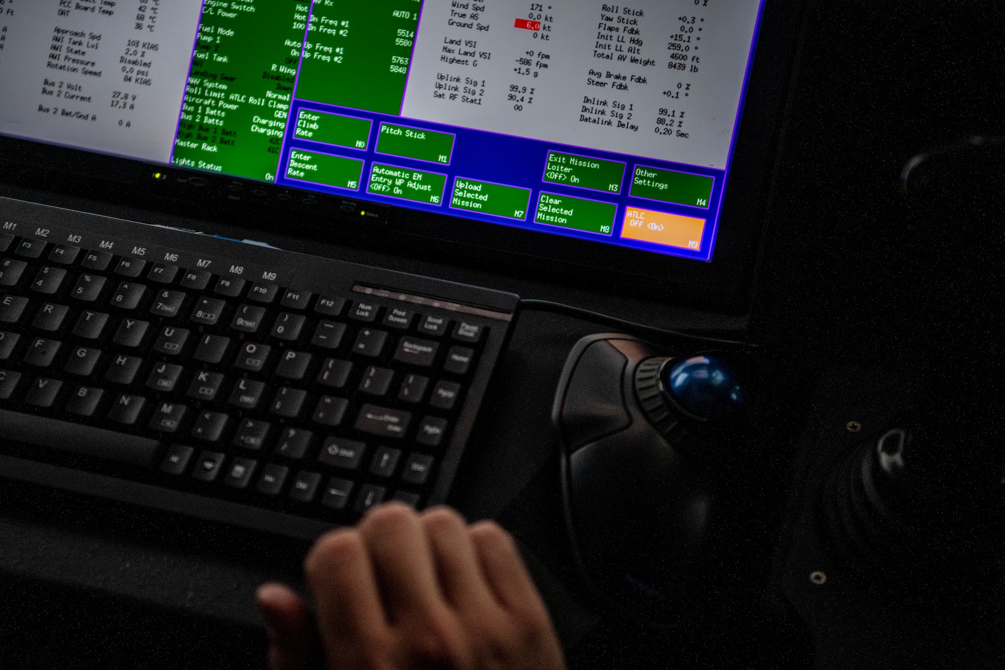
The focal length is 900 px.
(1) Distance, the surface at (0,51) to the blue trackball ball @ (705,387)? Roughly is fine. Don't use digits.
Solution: Sixty-four centimetres.
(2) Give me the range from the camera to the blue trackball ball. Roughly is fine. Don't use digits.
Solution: Fifty-seven centimetres.
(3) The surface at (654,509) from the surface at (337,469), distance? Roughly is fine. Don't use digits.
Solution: Twenty centimetres.
